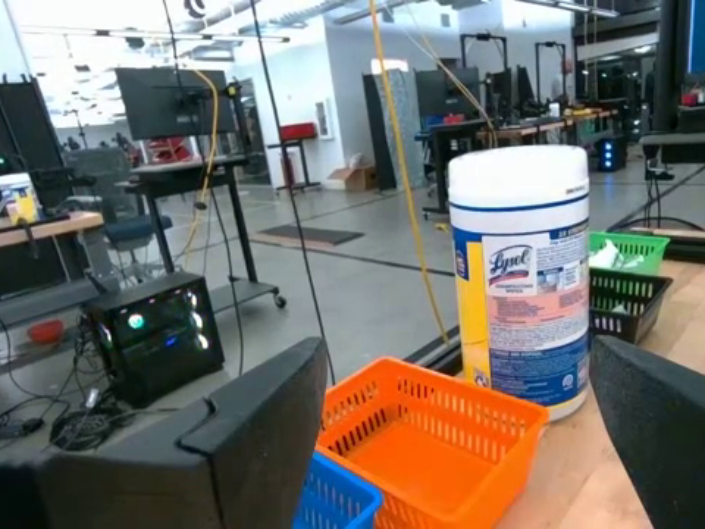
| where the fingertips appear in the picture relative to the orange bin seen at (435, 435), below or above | above |
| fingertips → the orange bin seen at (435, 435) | 29.0 cm |
